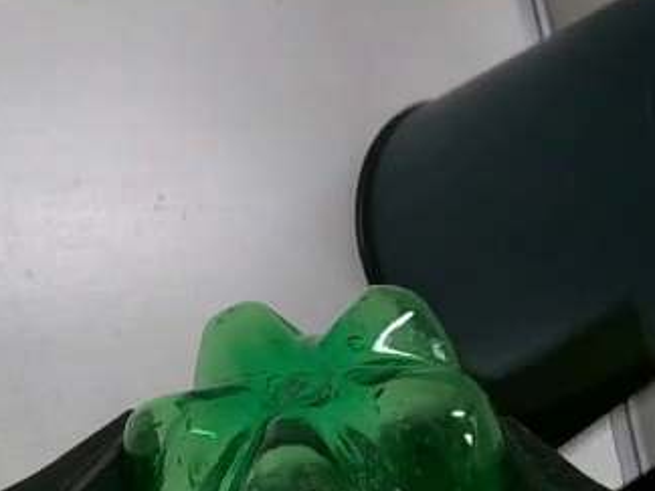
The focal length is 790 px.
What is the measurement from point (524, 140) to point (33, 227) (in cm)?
28.3

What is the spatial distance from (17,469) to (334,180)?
11.34 inches

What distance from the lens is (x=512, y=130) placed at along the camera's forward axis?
0.472 m

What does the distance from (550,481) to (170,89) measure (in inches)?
18.01

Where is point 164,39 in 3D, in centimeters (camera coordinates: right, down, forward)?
(-10.4, -13.0, 52.8)

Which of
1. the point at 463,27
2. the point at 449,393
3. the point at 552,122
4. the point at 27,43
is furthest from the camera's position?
the point at 463,27

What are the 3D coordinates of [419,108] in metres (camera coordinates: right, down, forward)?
(0.069, -0.101, 0.603)

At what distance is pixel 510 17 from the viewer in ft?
2.404

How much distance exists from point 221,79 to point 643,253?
0.294 meters

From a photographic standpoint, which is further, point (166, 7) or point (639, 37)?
point (166, 7)

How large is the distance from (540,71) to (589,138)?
6.7 centimetres

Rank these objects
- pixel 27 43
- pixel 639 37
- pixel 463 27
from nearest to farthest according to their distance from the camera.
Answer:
pixel 639 37
pixel 27 43
pixel 463 27

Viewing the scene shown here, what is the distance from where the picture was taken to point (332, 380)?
12.5 cm

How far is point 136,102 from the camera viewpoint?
50.6 cm

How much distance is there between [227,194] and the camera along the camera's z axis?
526 mm

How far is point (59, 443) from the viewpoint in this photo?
0.428 meters

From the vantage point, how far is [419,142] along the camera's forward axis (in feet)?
1.812

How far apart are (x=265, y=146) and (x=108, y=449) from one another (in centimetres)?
44.1

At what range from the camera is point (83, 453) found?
4.70 inches

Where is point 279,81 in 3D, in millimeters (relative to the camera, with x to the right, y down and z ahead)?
(-33, -113, 571)

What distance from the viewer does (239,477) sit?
0.382ft

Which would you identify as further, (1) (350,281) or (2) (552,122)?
(1) (350,281)

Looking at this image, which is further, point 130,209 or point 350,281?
point 350,281
